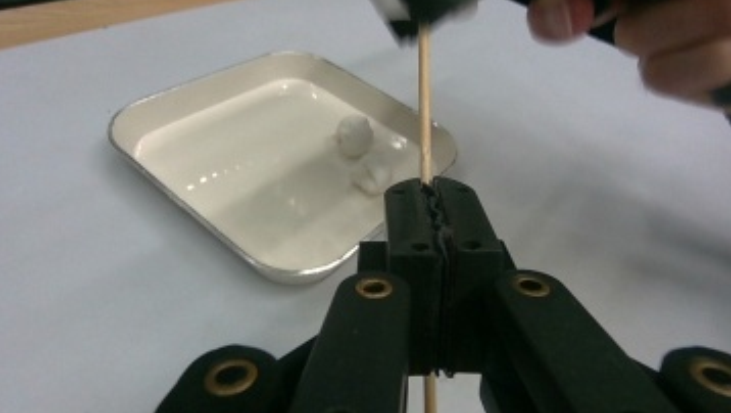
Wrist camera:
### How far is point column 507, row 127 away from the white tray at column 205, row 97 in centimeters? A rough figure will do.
~21 centimeters

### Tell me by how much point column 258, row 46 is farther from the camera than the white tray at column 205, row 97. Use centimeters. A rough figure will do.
~7 centimeters

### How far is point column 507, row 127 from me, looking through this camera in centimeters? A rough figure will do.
~32 centimeters

